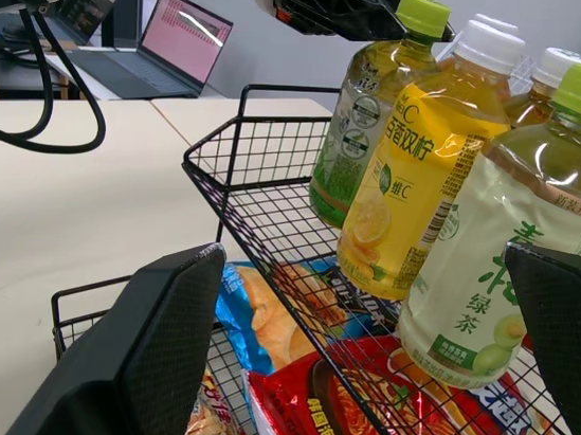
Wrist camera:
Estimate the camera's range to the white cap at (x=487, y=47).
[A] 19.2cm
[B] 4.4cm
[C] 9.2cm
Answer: [A]
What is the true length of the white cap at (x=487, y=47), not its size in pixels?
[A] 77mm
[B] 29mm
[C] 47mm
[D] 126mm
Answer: [B]
